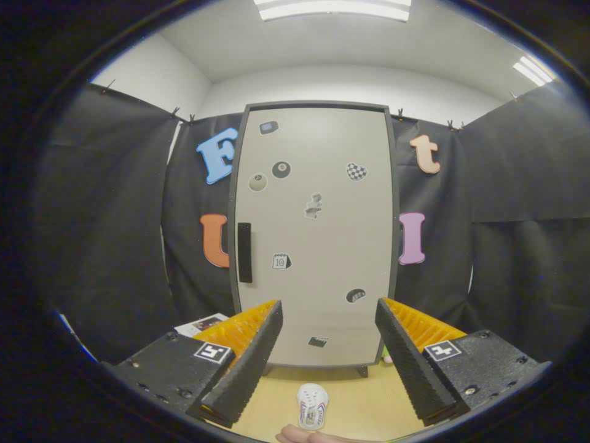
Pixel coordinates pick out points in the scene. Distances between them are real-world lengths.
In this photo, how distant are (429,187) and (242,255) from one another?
3.293ft

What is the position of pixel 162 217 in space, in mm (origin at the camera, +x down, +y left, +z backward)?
(-31, 831, -1023)

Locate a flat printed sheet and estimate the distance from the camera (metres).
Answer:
(201, 323), 0.667 metres

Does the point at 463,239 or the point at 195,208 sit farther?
the point at 195,208

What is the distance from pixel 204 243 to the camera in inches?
40.26

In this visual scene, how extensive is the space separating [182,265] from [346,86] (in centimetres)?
178.5

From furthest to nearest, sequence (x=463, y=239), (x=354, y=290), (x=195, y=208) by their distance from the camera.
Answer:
(x=195, y=208) → (x=463, y=239) → (x=354, y=290)

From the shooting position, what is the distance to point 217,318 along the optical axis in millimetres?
752

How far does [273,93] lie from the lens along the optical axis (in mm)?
1251

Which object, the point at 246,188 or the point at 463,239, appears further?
the point at 463,239

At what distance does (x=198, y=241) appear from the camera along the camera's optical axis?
1041 mm

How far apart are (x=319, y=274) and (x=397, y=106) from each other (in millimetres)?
1376

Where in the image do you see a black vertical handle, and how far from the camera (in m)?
(245, 251), 0.420 m

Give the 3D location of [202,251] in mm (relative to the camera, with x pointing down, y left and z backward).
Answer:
(190, 536, -1036)

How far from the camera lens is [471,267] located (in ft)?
2.37

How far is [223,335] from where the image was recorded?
9.1cm

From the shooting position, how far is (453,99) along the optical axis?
88.6 cm

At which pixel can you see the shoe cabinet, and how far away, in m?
[317,245], 0.418 m

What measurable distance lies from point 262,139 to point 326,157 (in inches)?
6.50

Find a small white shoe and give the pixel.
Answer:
[313, 407]

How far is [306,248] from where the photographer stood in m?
0.42
